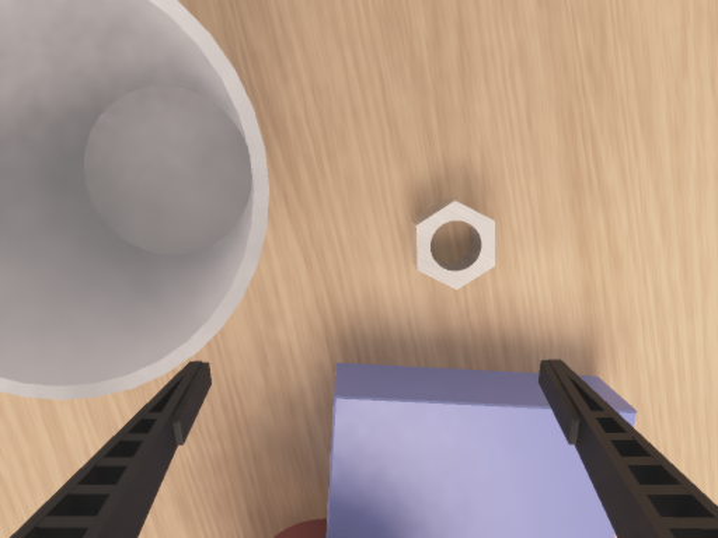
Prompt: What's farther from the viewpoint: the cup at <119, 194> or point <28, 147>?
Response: The cup at <119, 194>

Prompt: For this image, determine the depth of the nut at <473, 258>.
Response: 18.8 centimeters

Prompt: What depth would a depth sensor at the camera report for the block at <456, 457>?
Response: 18.1 centimeters

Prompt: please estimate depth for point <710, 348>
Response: 20.7 centimeters

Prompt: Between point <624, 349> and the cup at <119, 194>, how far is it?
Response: 18.6 centimeters

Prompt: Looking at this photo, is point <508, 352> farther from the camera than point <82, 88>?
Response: Yes

